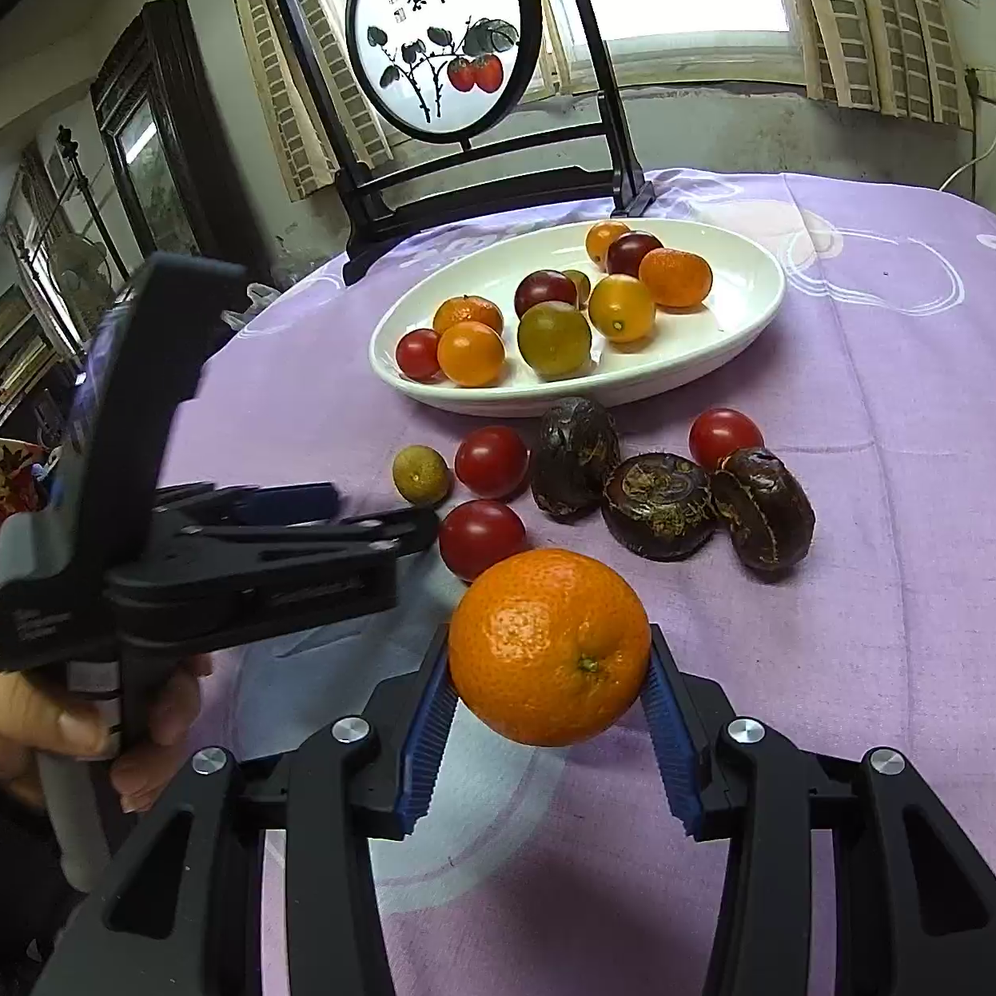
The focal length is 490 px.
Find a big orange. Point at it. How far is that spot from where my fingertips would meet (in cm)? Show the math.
Where the fingertips would meet: at (554, 647), depth ≈ 12.9 cm
Big orange: at (549, 637), depth ≈ 9.5 cm
Ahead = object depth − fingertip depth = 9.5 − 12.9 = -3.4 cm
Right of the fingertips ≈ -0.1 cm
Down from the fingertips ≈ -1.2 cm
Straight-line distance = √(ahead² + right² + down²) = √((-3.4)² + (-0.1)² + (-1.2)²) = 3.6 cm
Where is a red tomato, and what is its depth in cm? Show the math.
Location: (483, 532)
Opposite edges: (441, 557), (515, 513)
Apparent size = √((515 − 441)² + (557 − 513)²) = 86 px
True size ≈ 3.2 cm
Depth = focal length × true size / apparent size = 490 × 3.2 / 86 = 18.2 cm
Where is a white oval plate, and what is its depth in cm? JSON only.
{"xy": [629, 380], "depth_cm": 19.0}
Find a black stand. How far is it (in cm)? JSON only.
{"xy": [380, 225], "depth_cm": 53.7}
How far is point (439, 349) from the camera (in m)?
0.251
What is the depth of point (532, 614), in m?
0.097
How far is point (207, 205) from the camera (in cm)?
103.1
